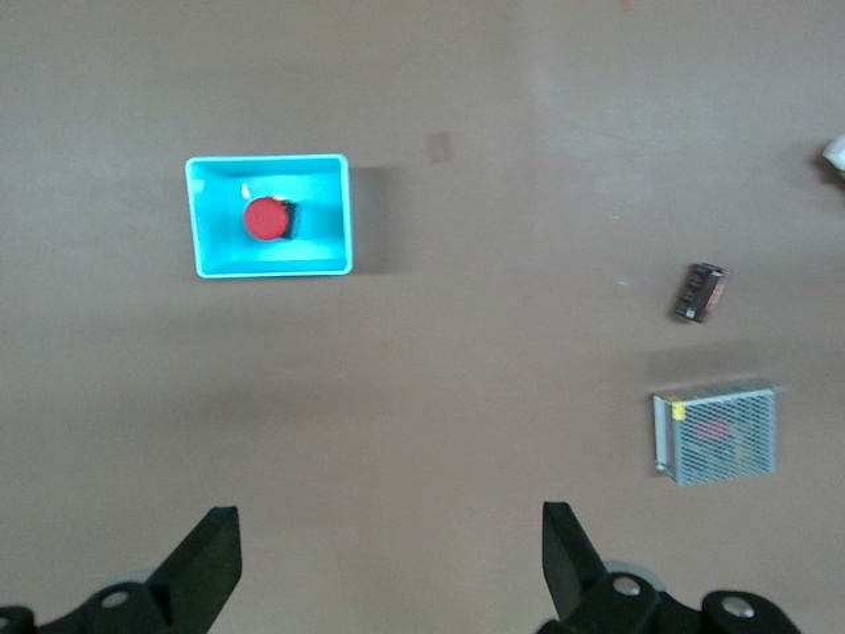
Q1. Give your best guess for how wide the red button at (266, 217) is. Answer in centimetres.
A1. 4.0 centimeters

Q2. What's the camera's distance to the red button at (266, 217)? Answer in centimetres.
A2. 46.3 centimeters

